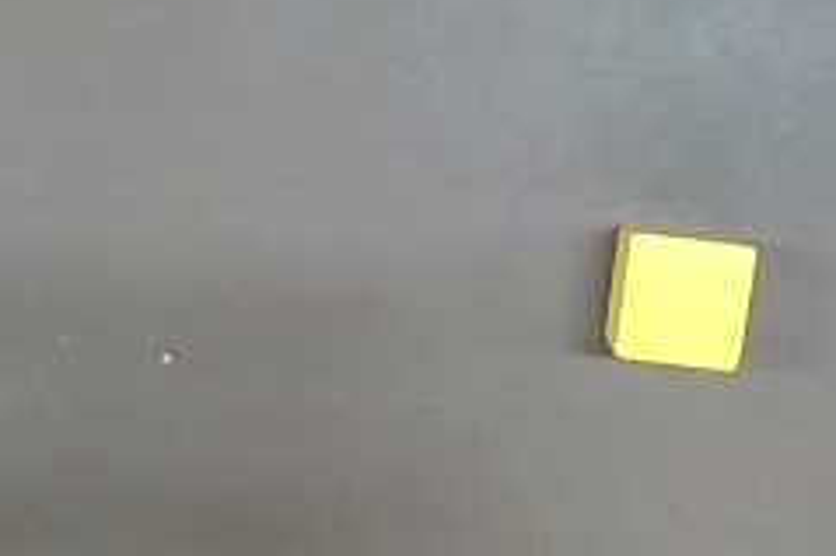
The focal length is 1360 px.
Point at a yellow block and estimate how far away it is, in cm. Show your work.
Pixel: (680, 295)
Opposite edges: (614, 289), (749, 309)
Size in the image = √((749 − 614)² + (309 − 289)²) = 136 px
Real size ≈ 5.3 cm
Depth = focal length × real size / size in the image = 1360 × 5.3 / 136 = 53.0 cm
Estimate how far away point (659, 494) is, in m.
0.592
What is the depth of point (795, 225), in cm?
56.6
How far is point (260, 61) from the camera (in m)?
0.559
